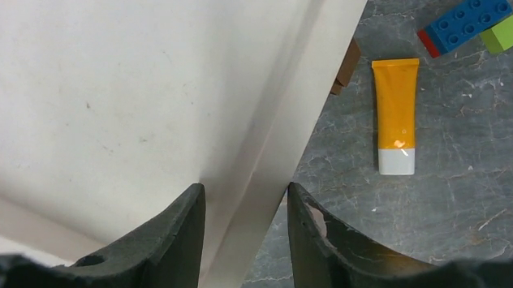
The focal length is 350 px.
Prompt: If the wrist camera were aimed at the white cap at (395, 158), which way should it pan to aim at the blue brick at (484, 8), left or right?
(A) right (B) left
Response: (A) right

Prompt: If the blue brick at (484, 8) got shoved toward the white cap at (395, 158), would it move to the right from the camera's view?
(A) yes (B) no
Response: (B) no

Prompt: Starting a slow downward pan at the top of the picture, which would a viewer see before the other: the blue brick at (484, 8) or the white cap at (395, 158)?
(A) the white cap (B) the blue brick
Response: (B) the blue brick

